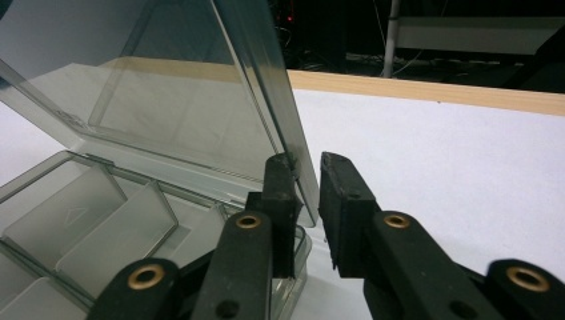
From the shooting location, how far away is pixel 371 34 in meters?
1.701

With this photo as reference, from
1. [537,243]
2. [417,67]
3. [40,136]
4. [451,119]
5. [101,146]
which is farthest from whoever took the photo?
[417,67]

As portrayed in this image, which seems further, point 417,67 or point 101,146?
point 417,67

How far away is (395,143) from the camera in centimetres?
23.5

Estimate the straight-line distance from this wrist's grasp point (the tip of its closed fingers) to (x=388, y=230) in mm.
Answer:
49

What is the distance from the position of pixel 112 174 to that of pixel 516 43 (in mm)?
1569

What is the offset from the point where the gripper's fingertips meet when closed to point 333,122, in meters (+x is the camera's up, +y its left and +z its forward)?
(0.042, -0.039, 0.158)

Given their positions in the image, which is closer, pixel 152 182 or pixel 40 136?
pixel 152 182

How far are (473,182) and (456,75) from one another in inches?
67.00

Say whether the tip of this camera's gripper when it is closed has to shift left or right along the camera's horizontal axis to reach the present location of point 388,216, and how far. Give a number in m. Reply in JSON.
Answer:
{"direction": "right", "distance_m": 0.017}

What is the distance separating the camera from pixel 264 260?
0.055m

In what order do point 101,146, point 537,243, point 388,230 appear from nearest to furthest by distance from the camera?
point 388,230, point 537,243, point 101,146

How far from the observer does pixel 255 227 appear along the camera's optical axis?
0.065m

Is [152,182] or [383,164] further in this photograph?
[383,164]

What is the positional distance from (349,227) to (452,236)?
123mm

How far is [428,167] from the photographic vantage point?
0.688 feet

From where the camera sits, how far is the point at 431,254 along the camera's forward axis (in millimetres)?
59

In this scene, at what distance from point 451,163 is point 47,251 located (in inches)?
10.54

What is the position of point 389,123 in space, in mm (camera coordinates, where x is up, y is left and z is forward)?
(32, -96, 257)

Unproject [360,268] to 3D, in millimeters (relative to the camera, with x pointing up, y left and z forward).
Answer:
(-29, -21, 76)

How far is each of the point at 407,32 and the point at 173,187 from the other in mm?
1485

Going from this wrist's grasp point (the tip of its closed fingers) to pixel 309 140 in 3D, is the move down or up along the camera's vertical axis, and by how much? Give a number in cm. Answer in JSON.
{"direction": "up", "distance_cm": 2.3}

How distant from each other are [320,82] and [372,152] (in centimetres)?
19.2

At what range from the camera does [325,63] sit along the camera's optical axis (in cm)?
164.9

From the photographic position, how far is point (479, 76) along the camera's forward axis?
5.097ft

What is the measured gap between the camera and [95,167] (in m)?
0.186

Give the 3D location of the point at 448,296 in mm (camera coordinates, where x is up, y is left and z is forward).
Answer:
(-23, -28, 49)
